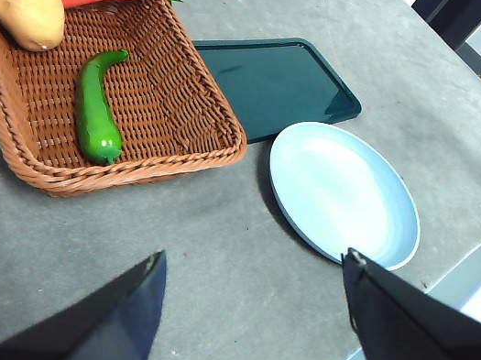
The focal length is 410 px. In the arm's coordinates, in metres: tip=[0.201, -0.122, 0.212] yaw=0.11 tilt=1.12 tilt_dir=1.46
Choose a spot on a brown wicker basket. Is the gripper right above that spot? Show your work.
Brown wicker basket: pixel (190, 96)
Where the gripper would land: below the picture
Gap right in the picture ≈ -0.004 m
Gap up in the picture ≈ 0.267 m
Picture right, in the arm's axes = (cos(yaw), sin(yaw)) = (cos(0.11), sin(0.11)) = (0.994, 0.110)
Picture up, in the arm's axes = (-sin(yaw), cos(yaw)) = (-0.110, 0.994)
Move = gap right × picture right + gap up × picture up = -0.004 × (0.994, 0.110) + 0.267 × (-0.110, 0.994) = (-0.033, 0.265) m
Goal = tip + move = (0.201, -0.122) + (-0.033, 0.265) = (0.168, 0.143) m
Distance to move = √((-0.033)² + 0.265²) = 0.267 m
Lined up (within 0.02 m)? 0.267 ≥ 0.02, so no
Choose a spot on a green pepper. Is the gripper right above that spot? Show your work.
Green pepper: pixel (96, 112)
Where the gripper would land: below the picture
Gap right in the picture ≈ -0.078 m
Gap up in the picture ≈ 0.206 m
Picture right, in the arm's axes = (cos(yaw), sin(yaw)) = (cos(0.11), sin(0.11)) = (0.994, 0.110)
Picture up, in the arm's axes = (-sin(yaw), cos(yaw)) = (-0.110, 0.994)
Move = gap right × picture right + gap up × picture up = -0.078 × (0.994, 0.110) + 0.206 × (-0.110, 0.994) = (-0.100, 0.196) m
Goal = tip + move = (0.201, -0.122) + (-0.100, 0.196) = (0.101, 0.074) m
Distance to move = √((-0.100)² + 0.196²) = 0.220 m
Lined up (within 0.02 m)? 0.220 ≥ 0.02, so no
